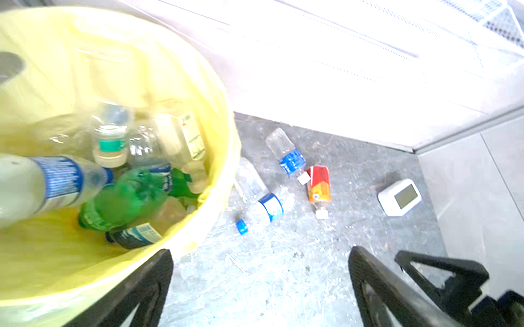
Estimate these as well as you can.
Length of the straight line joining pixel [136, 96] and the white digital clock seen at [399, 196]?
roughly 28.8 inches
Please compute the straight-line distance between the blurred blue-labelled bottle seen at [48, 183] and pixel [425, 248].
roughly 35.7 inches
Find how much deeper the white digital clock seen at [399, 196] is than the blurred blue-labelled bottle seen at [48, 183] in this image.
roughly 16.1 inches
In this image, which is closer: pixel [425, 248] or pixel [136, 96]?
pixel [136, 96]
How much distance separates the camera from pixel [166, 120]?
roughly 11.4 inches
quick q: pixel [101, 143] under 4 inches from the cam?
nope
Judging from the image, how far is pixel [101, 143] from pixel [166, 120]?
roughly 3.5 inches
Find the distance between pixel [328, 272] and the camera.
roughly 18.9 inches
